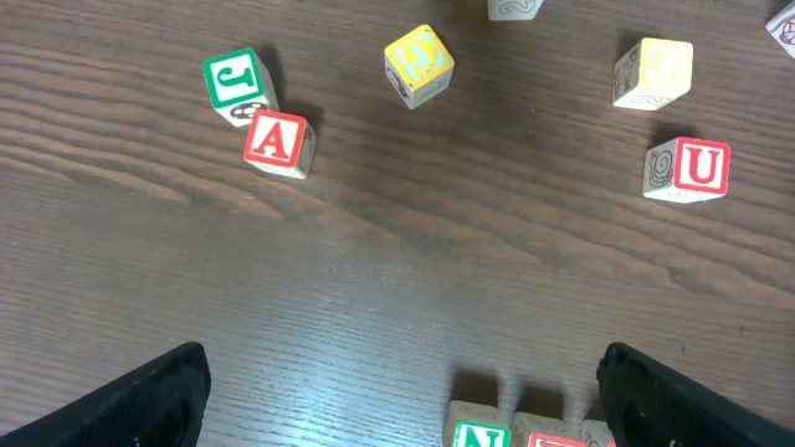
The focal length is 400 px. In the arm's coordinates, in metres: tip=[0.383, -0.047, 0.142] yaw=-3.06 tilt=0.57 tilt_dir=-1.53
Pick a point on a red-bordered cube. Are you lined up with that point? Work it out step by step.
Red-bordered cube: at (282, 140)
Going straight down, the gripper lands at: (392, 307)
Gap right in the image ≈ -0.062 m
Gap up in the image ≈ 0.092 m
Image right, in the arm's axes = (cos(yaw), sin(yaw)) = (cos(-3.06), sin(-3.06)) = (-0.997, -0.082)
Image up, in the arm's axes = (-sin(yaw), cos(yaw)) = (0.082, -0.997)
Move = gap right × image right + gap up × image up = -0.062 × (-0.997, -0.082) + 0.092 × (0.082, -0.997) = (0.069, -0.087) m
Goal = tip + move = (0.383, -0.047) + (0.069, -0.087) = (0.452, -0.134) m
Length of the move = √(0.069² + (-0.087)²) = 0.111 m
Lined up (within 0.02 m)? 0.111 ≥ 0.02, so no
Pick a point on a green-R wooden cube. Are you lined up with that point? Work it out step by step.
Green-R wooden cube: at (236, 72)
Going straight down, the gripper lands at: (392, 307)
Gap right in the image ≈ -0.090 m
Gap up in the image ≈ 0.132 m
Image right, in the arm's axes = (cos(yaw), sin(yaw)) = (cos(-3.06), sin(-3.06)) = (-0.997, -0.082)
Image up, in the arm's axes = (-sin(yaw), cos(yaw)) = (0.082, -0.997)
Move = gap right × image right + gap up × image up = -0.090 × (-0.997, -0.082) + 0.132 × (0.082, -0.997) = (0.101, -0.124) m
Goal = tip + move = (0.383, -0.047) + (0.101, -0.124) = (0.484, -0.171) m
Length of the move = √(0.101² + (-0.124)²) = 0.160 m
Lined up (within 0.02 m)? 0.160 ≥ 0.02, so no
